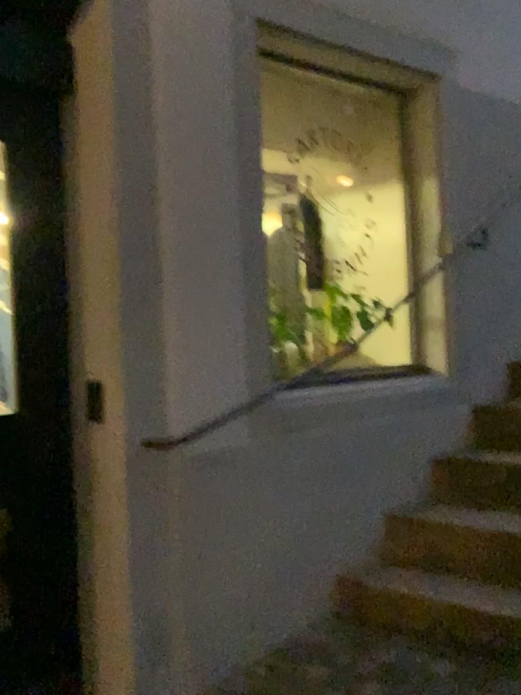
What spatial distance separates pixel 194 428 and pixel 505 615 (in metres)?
1.09

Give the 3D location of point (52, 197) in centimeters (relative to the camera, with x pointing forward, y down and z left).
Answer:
(281, -44, 62)

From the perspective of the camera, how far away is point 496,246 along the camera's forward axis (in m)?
4.15

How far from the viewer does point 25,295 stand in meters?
2.80

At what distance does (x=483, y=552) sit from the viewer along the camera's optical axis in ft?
10.7

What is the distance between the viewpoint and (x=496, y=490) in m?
3.58

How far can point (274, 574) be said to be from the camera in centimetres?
310

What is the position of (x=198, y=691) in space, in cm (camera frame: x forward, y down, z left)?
(285, 102, 18)

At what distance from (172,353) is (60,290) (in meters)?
0.38

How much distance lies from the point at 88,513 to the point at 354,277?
1.73 meters

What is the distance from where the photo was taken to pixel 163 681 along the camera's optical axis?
2.78 meters

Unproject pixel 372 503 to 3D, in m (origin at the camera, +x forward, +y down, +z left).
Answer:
(3.50, 0.58, -0.41)

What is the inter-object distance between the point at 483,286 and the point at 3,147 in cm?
219

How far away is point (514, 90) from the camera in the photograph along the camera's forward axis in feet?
14.1

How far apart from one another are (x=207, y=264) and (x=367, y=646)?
1.33m

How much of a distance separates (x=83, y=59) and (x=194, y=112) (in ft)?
1.19

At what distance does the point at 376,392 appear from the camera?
3515 mm

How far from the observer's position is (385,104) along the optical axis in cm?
409
